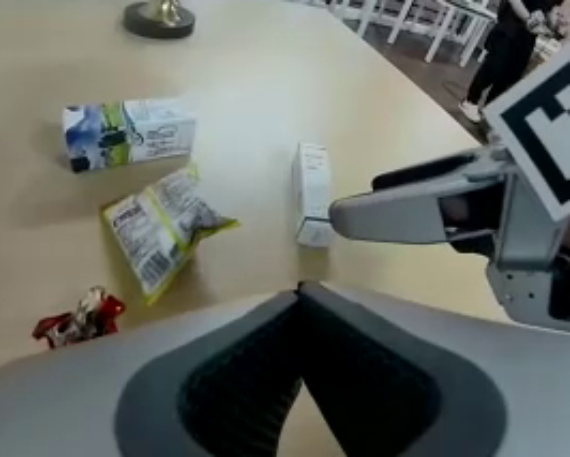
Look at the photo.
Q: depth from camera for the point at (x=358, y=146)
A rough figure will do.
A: Its depth is about 41 cm.
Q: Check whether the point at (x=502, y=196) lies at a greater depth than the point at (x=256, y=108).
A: No
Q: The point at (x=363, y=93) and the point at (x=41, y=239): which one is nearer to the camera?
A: The point at (x=41, y=239) is nearer.
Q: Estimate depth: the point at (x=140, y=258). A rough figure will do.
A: Looks like 22 cm.
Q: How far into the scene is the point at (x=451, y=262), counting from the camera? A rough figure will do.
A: Roughly 33 cm.
